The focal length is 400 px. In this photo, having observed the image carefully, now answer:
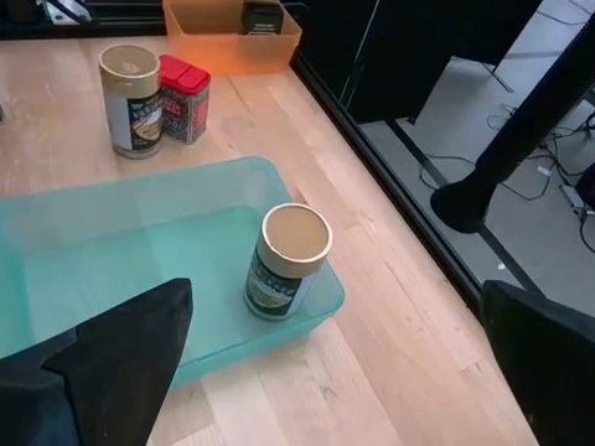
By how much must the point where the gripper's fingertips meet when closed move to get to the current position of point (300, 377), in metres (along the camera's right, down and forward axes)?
(-0.008, 0.121, 0.254)

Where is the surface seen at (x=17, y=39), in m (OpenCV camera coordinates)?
(-0.380, -0.250, 0.544)

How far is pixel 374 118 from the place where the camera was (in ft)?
6.482

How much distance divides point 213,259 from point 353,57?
4.658 ft

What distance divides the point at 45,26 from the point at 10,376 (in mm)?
646

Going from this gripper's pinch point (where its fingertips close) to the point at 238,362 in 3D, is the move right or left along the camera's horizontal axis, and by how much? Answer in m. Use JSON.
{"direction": "left", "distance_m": 0.063}

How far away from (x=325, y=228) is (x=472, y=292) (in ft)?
0.738

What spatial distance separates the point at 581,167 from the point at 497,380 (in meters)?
2.399

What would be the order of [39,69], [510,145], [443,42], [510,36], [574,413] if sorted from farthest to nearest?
[510,36] > [443,42] > [510,145] > [39,69] > [574,413]

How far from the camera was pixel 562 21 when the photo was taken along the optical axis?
3.706 m

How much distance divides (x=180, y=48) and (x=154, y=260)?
32.6 centimetres

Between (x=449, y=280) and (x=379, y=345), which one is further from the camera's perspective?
(x=449, y=280)

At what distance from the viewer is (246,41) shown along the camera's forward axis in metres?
0.569

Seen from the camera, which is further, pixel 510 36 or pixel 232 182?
pixel 510 36

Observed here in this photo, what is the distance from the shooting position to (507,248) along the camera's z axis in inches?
68.10

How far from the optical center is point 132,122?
424 mm

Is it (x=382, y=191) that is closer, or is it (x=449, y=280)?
(x=449, y=280)

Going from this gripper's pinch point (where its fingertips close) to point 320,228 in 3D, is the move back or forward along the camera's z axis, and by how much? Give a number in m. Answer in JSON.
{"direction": "forward", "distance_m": 0.218}

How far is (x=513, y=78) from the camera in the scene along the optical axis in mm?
2776

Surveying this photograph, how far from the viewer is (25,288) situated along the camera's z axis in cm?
35.1

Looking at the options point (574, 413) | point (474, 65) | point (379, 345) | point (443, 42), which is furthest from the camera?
point (474, 65)

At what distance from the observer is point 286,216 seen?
0.327 meters

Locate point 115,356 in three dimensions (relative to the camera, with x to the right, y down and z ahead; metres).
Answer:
(-0.032, 0.024, 0.071)

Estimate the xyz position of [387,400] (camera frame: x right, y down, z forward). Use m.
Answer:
(0.083, 0.164, 0.368)

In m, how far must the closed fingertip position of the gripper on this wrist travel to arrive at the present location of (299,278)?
0.215

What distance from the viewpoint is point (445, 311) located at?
44.3 cm

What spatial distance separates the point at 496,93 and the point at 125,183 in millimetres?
2756
